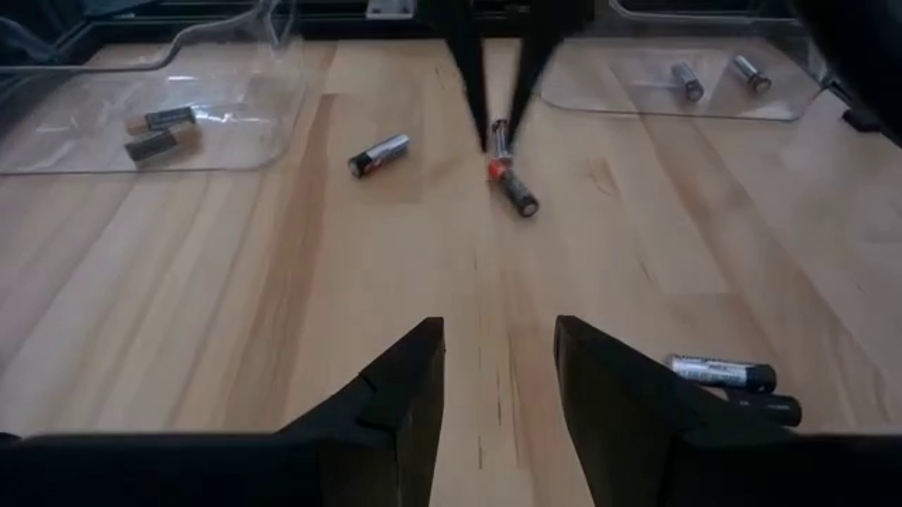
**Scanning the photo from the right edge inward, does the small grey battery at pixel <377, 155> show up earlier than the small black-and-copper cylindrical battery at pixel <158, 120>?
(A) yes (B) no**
A

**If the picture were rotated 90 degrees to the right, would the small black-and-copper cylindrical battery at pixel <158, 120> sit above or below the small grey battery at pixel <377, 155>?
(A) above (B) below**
A

